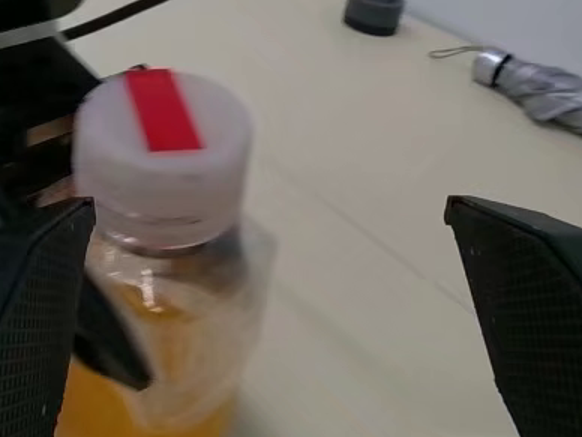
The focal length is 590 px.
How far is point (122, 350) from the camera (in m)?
0.138
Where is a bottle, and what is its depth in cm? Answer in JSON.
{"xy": [164, 137], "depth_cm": 12.9}
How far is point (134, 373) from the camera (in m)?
0.138
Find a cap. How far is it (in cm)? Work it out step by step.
Location: (161, 197)
Edges: (74, 159), (248, 159)
Apparent size = 248 - 74 = 174 px
Physical size: about 3.9 cm
Distance = focal length * physical size / apparent size = 590 * 3.9 / 174 = 13.2 cm
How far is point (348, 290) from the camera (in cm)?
33.1
